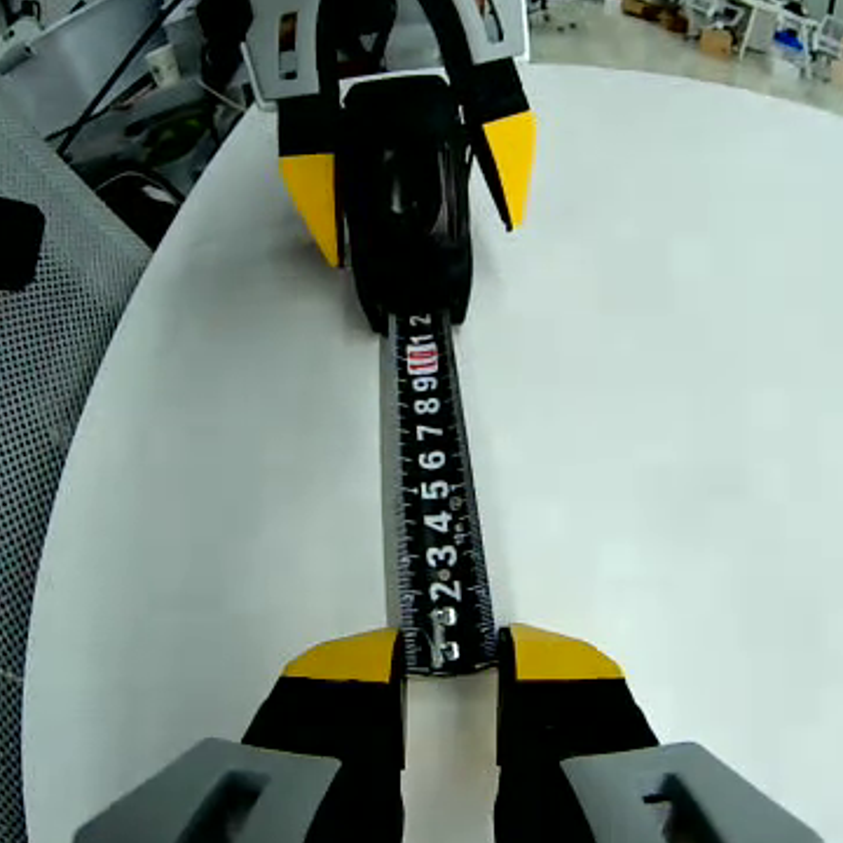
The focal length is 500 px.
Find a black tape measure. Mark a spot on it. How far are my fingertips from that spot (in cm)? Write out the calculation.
Where the fingertips would meet: at (469, 609), depth ≈ 12.5 cm
Black tape measure: at (450, 633), depth ≈ 11.2 cm
Ahead = object depth - fingertip depth = 11.2 - 12.5 = -1.3 cm
Right of the fingertips ≈ -0.5 cm
Down from the fingertips ≈ 0.0 cm
Distance = √(ahead² + right² + down²) = √((-1.3)² + (-0.5)² + 0.0²) = 1.4 cm
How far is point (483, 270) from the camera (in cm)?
21.8
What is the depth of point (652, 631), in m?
0.124
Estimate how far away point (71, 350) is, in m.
0.211
